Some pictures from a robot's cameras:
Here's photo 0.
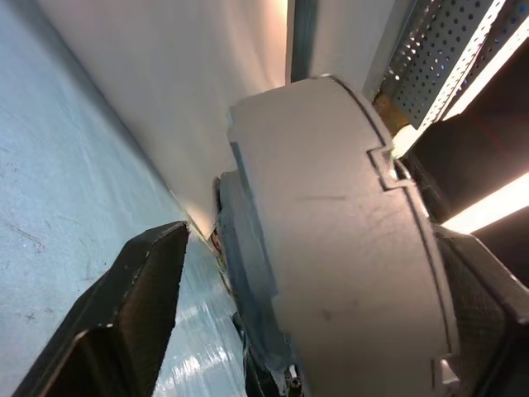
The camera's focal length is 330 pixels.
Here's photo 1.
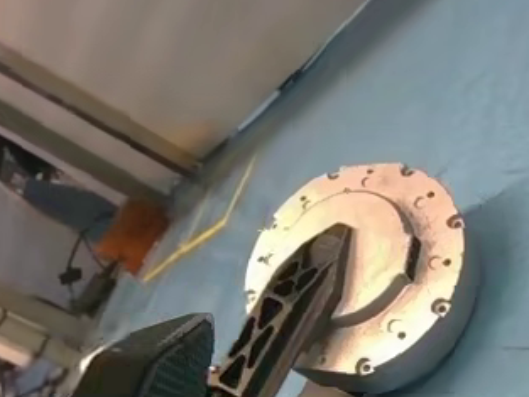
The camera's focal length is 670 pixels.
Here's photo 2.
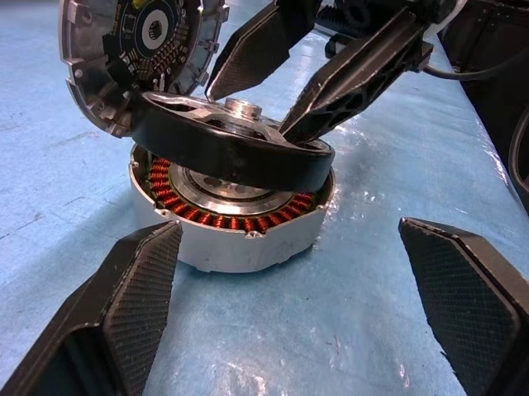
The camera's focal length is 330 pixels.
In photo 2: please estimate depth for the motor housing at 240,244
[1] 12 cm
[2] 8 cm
1
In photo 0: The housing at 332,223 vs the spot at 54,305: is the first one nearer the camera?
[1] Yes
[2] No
1
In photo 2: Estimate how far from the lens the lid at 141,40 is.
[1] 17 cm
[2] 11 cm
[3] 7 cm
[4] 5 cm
2
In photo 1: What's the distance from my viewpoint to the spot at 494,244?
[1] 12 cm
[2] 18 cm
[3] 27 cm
3
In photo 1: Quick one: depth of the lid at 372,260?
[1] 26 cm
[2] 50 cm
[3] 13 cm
1
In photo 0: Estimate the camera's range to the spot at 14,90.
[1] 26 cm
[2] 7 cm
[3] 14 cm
1
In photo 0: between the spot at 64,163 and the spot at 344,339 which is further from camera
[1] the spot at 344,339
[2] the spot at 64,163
2
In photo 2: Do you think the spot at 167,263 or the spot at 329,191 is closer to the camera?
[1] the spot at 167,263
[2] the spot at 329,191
1
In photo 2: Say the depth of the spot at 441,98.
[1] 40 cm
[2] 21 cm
1
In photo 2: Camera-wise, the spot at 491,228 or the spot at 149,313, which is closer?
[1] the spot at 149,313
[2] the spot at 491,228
1
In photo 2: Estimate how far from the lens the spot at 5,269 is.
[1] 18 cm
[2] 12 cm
2
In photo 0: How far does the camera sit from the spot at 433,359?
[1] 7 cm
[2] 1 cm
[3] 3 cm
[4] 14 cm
1
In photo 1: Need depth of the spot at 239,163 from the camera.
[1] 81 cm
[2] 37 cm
1
